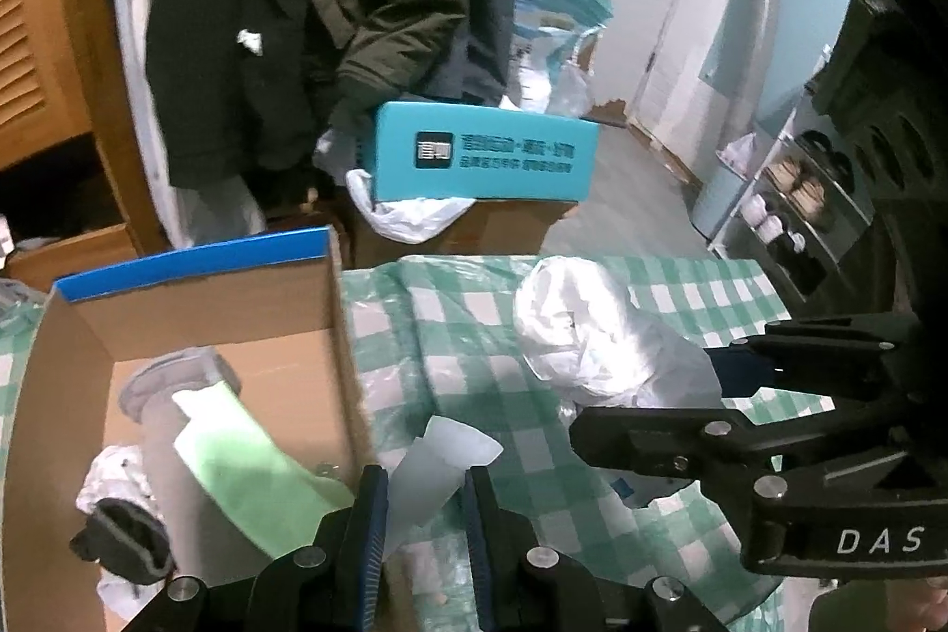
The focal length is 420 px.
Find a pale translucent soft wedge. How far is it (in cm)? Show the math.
Position in the image: (442, 466)
Edges: (400, 460), (445, 505)
Apparent size = √((445 − 400)² + (505 − 460)²) = 64 px
True size ≈ 2.0 cm
Depth = focal length × true size / apparent size = 420 × 2.0 / 64 = 13.1 cm
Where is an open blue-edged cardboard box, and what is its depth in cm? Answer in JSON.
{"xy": [199, 312], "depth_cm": 29.2}
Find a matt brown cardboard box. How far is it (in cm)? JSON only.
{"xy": [261, 326], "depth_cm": 32.5}
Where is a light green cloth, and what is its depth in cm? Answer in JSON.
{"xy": [251, 462], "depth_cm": 22.5}
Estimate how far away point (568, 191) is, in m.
0.589
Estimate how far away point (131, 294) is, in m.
0.255
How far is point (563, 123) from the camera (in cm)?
51.1
